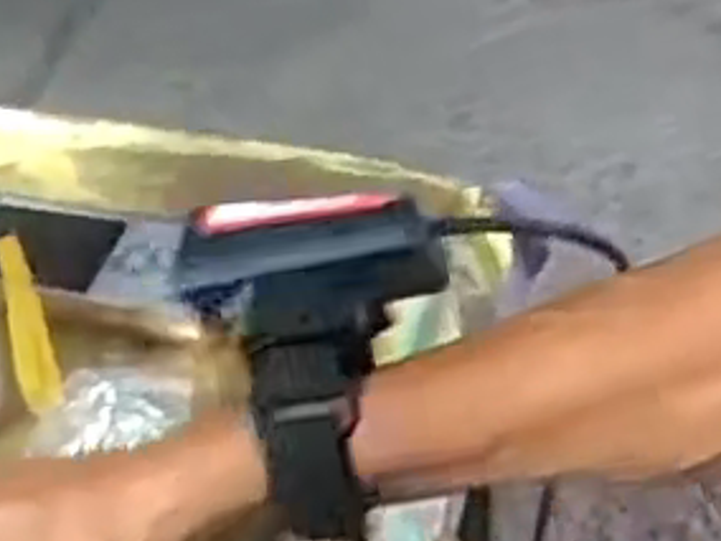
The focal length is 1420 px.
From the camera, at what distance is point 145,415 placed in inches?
19.52

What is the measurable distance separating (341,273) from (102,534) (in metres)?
0.089

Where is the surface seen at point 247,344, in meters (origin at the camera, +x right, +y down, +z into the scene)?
(-0.028, 0.018, 0.362)

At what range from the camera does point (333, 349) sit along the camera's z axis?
0.367 m

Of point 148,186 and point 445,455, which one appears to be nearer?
point 445,455

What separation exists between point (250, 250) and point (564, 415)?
0.092 metres

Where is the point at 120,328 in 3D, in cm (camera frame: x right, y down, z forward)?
(-8.9, 2.1, 53.8)

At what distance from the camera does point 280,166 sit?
0.622 metres

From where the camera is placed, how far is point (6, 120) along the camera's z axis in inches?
24.61

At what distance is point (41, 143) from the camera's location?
62.8 cm

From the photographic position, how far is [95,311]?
537mm

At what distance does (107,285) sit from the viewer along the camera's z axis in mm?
557

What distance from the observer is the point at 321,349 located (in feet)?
1.202

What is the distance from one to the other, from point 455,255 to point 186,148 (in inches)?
5.07

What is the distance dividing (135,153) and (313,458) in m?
0.294

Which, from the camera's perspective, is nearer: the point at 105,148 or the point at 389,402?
the point at 389,402

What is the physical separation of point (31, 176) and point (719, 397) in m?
0.363

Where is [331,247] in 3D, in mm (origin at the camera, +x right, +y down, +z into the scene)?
(-7, -6, 369)

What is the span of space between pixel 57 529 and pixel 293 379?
0.073 m

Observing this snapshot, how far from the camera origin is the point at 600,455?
359 millimetres
